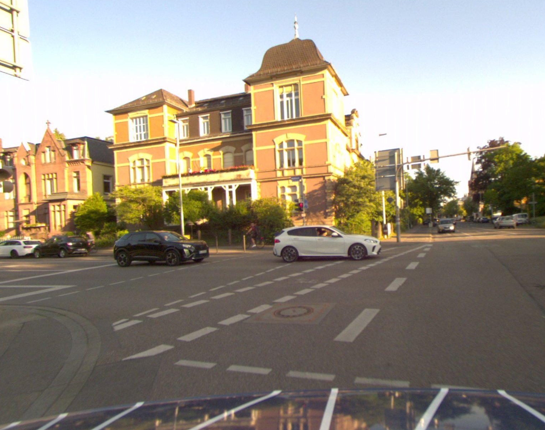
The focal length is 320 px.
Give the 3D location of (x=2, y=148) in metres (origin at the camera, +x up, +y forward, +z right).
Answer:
(8.44, 50.33, -34.01)

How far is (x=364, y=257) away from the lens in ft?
38.4

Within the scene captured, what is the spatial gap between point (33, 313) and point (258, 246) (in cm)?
1544

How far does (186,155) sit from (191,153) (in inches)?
23.3

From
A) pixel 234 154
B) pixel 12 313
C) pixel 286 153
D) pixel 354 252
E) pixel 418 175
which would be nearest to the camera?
pixel 12 313

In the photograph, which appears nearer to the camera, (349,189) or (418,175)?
(349,189)

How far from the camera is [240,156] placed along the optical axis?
33496 millimetres

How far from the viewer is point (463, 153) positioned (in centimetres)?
1937

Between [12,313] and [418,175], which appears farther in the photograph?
[418,175]

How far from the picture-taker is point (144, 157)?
37191 millimetres

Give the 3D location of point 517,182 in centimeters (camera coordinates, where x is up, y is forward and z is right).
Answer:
(453, 3809, 3265)

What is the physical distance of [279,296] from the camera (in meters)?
7.53

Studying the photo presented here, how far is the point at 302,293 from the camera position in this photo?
25.1 ft

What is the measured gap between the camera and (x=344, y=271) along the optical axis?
10.4 metres

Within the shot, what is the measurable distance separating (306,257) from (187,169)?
2680cm

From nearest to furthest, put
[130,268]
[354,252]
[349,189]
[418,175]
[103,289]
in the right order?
1. [103,289]
2. [354,252]
3. [130,268]
4. [349,189]
5. [418,175]

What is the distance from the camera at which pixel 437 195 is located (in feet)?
197

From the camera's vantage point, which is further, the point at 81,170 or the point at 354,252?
the point at 81,170

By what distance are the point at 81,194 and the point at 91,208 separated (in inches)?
176

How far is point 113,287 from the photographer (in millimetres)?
11132

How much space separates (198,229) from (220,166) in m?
6.71

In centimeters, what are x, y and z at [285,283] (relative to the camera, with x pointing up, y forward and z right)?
(-192, 913, 43)

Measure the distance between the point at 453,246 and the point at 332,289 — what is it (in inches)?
472
